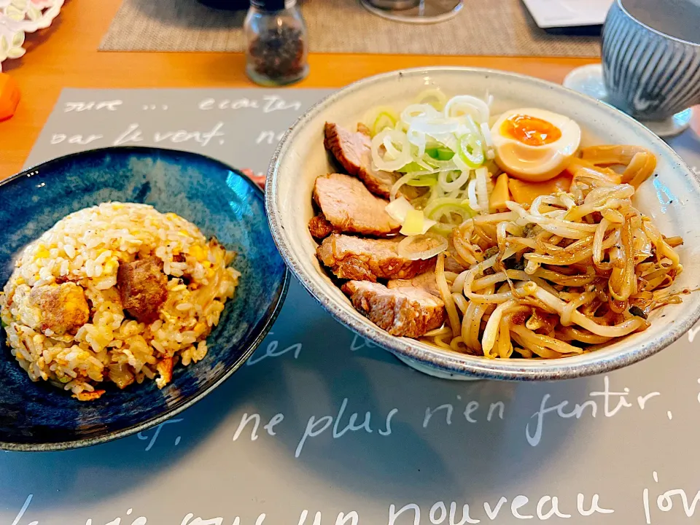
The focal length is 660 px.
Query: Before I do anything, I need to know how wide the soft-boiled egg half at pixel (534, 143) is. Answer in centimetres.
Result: 4.1 cm
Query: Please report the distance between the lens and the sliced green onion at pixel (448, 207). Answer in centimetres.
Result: 35.8 cm
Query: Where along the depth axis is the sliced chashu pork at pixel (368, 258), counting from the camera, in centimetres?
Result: 32.5 cm
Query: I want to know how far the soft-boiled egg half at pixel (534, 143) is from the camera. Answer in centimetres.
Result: 36.7 cm
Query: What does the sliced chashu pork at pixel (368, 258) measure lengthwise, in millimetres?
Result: 59 mm
